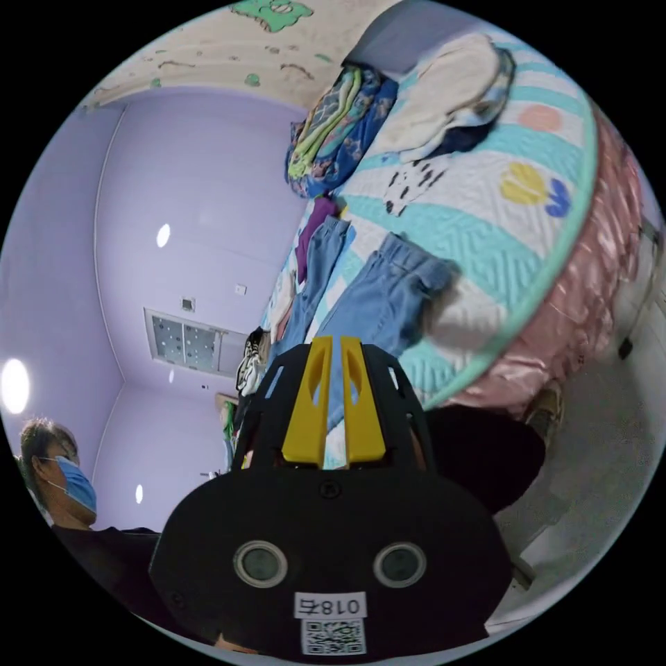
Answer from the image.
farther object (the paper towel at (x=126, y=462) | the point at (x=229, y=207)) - Not found.
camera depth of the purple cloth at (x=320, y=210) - 2.3 ft.
